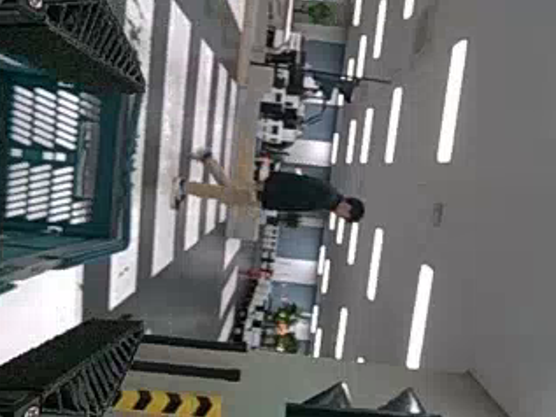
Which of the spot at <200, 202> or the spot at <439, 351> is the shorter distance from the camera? the spot at <439, 351>
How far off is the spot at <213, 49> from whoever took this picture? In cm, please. 436 centimetres
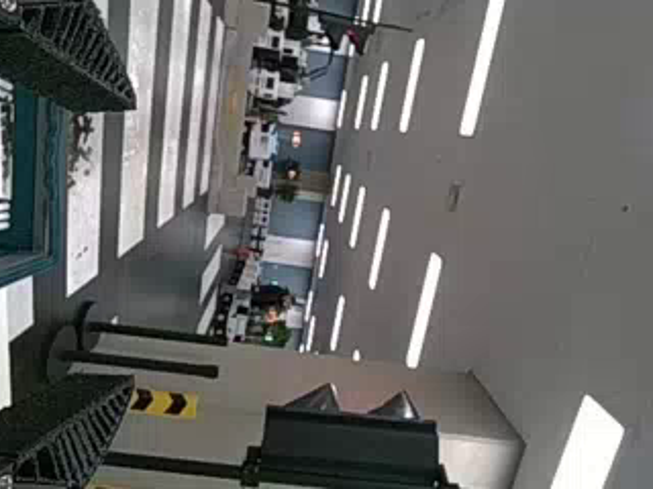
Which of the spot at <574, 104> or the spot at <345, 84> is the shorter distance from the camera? the spot at <574, 104>
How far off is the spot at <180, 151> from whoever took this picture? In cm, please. 442 centimetres
